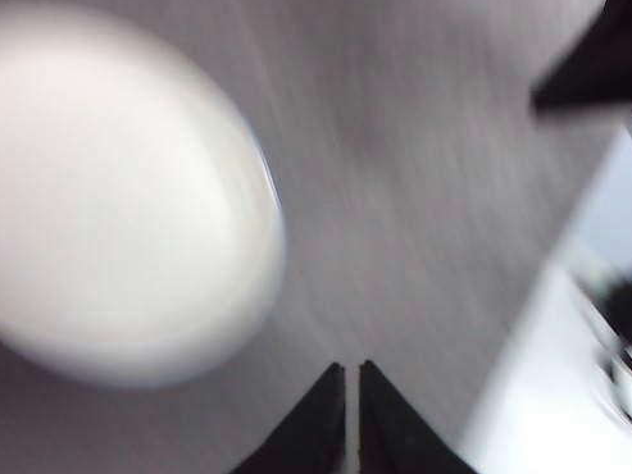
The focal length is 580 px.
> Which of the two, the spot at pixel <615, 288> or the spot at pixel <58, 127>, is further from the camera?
The spot at pixel <615, 288>
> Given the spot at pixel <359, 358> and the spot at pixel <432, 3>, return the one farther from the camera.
The spot at pixel <432, 3>
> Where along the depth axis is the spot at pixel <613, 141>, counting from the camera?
66.7 centimetres
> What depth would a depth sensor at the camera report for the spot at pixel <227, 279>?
35.7 centimetres
